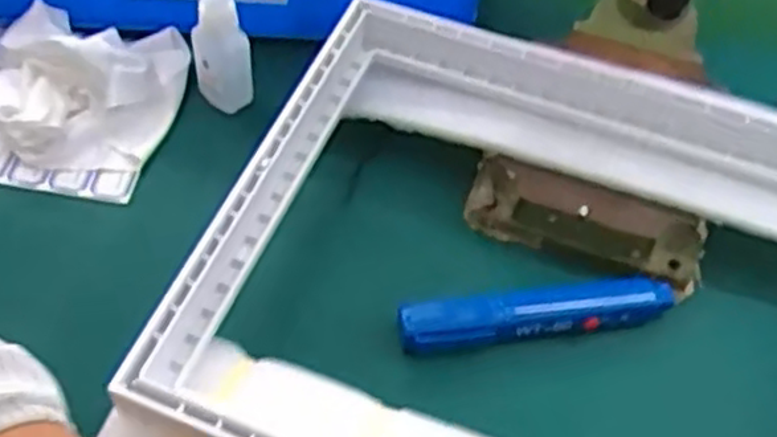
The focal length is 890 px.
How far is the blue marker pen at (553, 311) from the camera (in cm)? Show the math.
Opposite edges: (399, 331), (674, 296)
Physical size across the view ≈ 14.6 cm
Apparent size = √((674 − 399)² + (331 − 296)²) = 277 px
Distance = focal length × physical size ÷ apparent size = 890 × 14.6 ÷ 277 = 46.9 cm
